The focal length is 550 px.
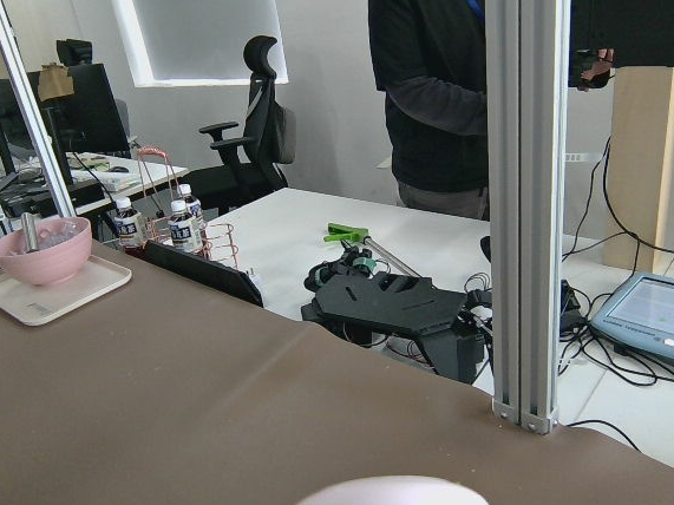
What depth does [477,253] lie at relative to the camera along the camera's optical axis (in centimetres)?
125.0

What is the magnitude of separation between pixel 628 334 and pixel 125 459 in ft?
2.456

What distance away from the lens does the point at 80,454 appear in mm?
689

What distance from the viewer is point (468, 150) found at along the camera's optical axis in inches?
55.90

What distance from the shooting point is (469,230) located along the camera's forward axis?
1.360m

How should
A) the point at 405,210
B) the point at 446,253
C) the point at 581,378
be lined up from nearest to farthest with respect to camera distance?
the point at 581,378 → the point at 446,253 → the point at 405,210

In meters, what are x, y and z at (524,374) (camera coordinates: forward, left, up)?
(0.588, -0.202, -0.132)

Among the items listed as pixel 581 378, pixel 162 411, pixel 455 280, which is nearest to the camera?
pixel 162 411

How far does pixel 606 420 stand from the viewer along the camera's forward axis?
74.7cm

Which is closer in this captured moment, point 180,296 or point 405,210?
point 180,296

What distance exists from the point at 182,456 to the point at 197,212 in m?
0.686

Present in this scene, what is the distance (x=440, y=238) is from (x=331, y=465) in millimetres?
816

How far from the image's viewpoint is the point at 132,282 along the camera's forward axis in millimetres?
1123

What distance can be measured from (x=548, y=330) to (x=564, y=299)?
417mm

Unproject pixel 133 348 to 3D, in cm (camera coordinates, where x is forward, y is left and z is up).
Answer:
(89.5, 33.0, -15.6)

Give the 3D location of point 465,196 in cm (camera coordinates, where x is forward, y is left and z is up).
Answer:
(150.7, -35.7, 15.6)

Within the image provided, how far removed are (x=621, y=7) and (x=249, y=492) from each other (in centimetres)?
93.5

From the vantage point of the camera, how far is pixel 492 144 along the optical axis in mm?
504

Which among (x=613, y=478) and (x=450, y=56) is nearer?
(x=613, y=478)

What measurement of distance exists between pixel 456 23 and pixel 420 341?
2.854 ft

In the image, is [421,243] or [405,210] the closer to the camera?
[421,243]

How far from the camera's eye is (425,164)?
1477mm

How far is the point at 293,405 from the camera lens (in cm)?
71.4
